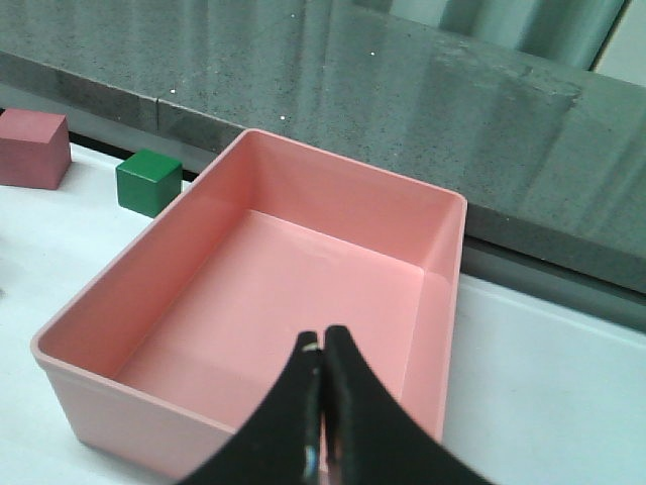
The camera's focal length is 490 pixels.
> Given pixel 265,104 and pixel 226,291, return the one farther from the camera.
Pixel 265,104 is further away.
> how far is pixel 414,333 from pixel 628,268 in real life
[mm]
About 220 millimetres, straight-line.
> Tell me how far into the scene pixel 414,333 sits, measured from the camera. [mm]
I'd say 461 millimetres.
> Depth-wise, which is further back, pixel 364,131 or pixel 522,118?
The farther one is pixel 522,118.
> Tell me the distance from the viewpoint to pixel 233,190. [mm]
It's 504 millimetres away.
